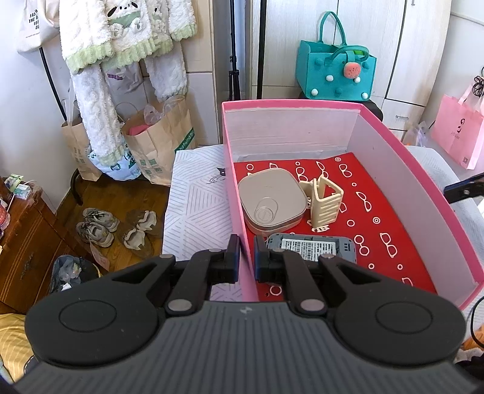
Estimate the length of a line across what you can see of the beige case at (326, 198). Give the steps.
Actual span: about 3.6 cm
Opposite edges: (310, 203), (343, 194)
Span in pixels = sqrt((343 - 310)^2 + (203 - 194)^2) = 34 px
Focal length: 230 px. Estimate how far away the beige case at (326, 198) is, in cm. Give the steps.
Distance = focal length * actual span / span in pixels = 230 * 3.6 / 34 = 24.4 cm
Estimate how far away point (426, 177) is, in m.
0.186
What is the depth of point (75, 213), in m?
1.012
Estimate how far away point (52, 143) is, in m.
0.840
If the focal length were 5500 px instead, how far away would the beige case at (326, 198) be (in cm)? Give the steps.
Distance = focal length * actual span / span in pixels = 5500 * 3.6 / 34 = 582.4 cm
